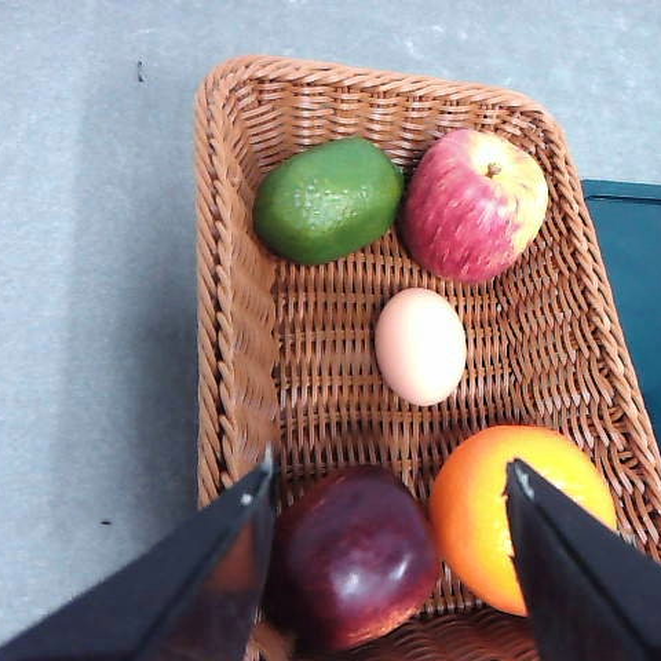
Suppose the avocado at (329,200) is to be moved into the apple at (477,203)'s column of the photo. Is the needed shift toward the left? No
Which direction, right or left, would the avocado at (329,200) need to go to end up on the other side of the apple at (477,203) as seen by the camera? Right
